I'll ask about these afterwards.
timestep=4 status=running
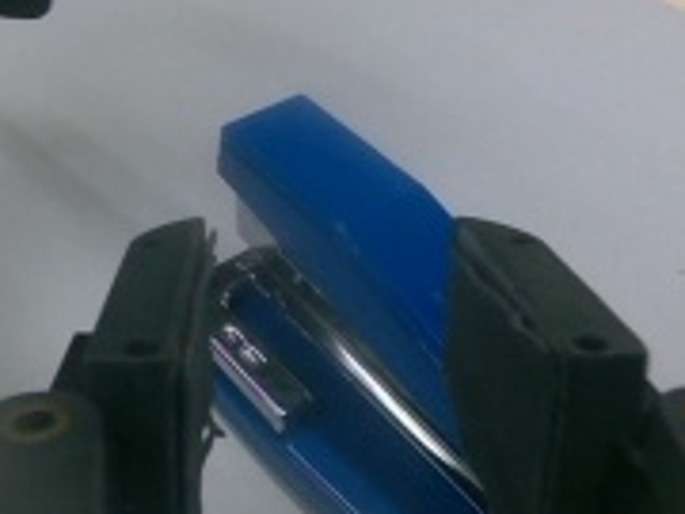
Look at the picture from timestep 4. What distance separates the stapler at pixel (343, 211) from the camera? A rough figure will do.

0.16m

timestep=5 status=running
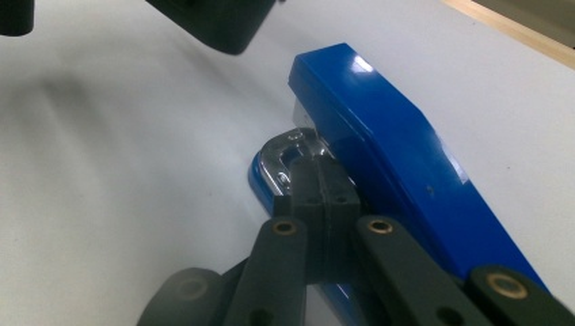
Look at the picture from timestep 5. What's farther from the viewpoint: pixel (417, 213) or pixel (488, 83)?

pixel (488, 83)

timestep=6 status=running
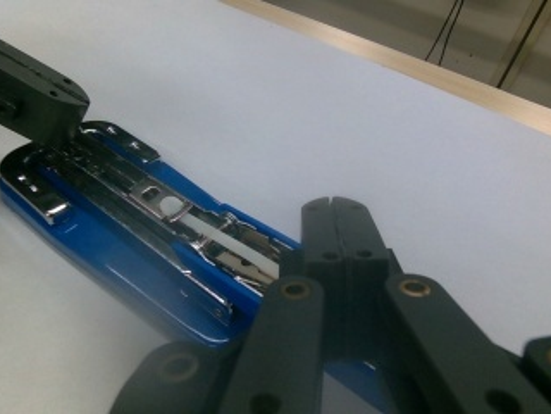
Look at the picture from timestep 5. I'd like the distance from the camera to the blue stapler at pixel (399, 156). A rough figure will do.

0.08m

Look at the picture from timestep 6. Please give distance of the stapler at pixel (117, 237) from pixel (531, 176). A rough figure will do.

0.22m

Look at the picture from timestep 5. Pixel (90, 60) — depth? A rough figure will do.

0.18m

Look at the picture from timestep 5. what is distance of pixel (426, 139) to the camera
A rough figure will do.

0.09m

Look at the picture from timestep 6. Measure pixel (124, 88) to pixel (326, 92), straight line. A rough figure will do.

0.13m

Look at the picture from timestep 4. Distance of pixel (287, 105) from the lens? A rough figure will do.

0.18m

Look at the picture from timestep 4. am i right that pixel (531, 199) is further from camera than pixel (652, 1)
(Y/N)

N

